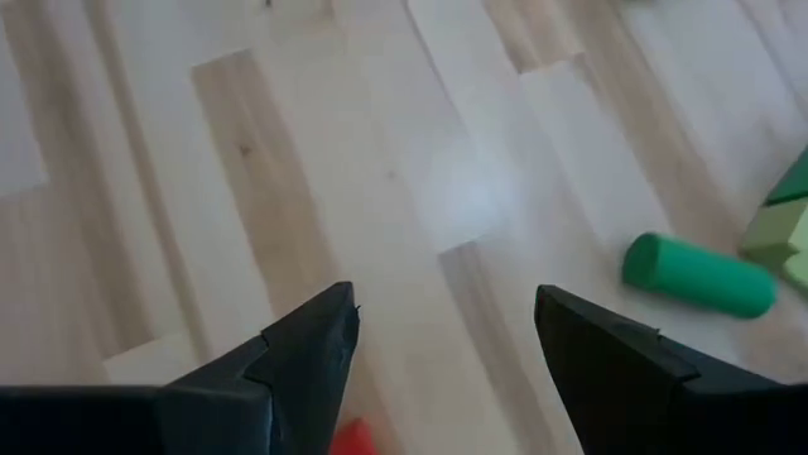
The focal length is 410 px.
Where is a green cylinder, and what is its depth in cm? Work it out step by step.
Location: (672, 269)
Edge pixels: (693, 302), (707, 251)
Size in pixels = √((707 - 693)² + (302 - 251)²) = 53 px
Real size ≈ 2.6 cm
Distance from the camera = focal length · real size / size in pixels = 410 · 2.6 / 53 = 20.1 cm
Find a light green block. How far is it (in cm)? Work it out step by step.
Location: (775, 239)
Edge pixels: (773, 206), (773, 269)
Size in pixels = 269 - 206 = 63 px
Real size ≈ 3.5 cm
Distance from the camera = focal length · real size / size in pixels = 410 · 3.5 / 63 = 22.8 cm
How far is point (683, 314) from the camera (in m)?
0.223
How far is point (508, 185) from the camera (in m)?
0.229
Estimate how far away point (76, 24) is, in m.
0.230
